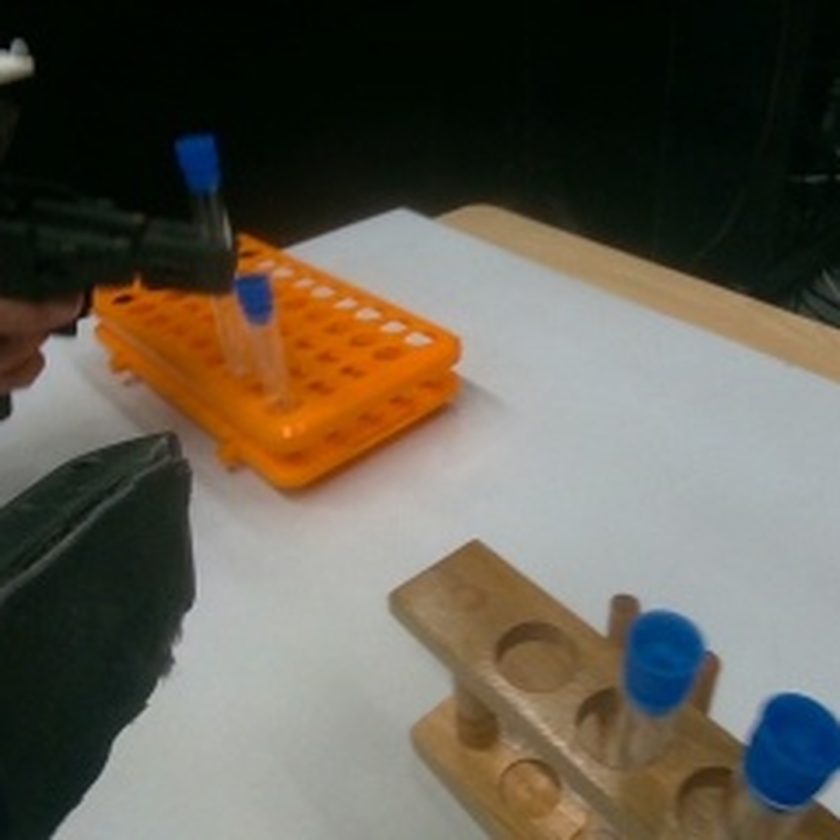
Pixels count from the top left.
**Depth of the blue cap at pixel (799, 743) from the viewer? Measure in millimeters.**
roughly 141 millimeters

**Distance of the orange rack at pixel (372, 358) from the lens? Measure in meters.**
roughly 0.406 meters

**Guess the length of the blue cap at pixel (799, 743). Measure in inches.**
roughly 0.8 inches

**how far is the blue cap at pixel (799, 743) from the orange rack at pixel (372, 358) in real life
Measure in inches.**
roughly 12.0 inches

